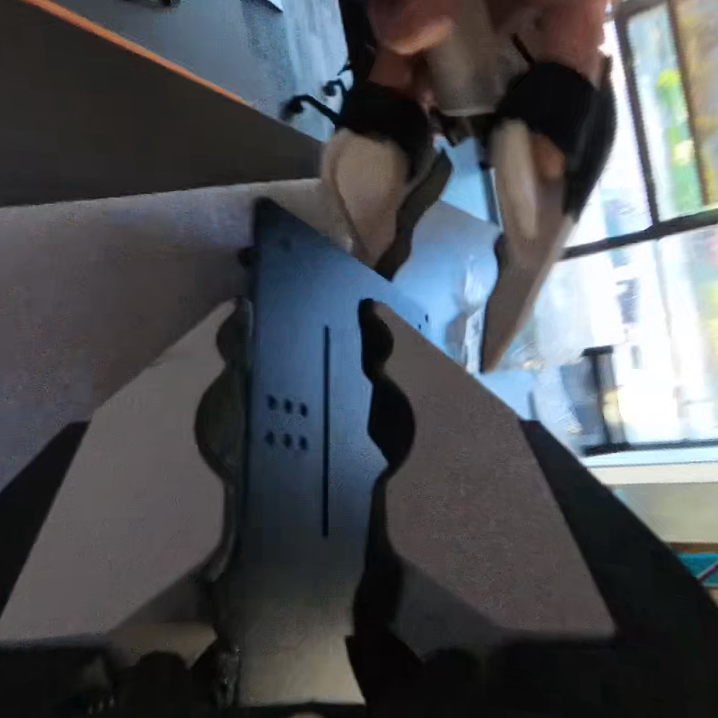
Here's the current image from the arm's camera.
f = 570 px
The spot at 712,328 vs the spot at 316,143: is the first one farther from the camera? Yes.
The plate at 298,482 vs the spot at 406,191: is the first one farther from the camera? No.
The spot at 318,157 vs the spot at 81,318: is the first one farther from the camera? Yes.
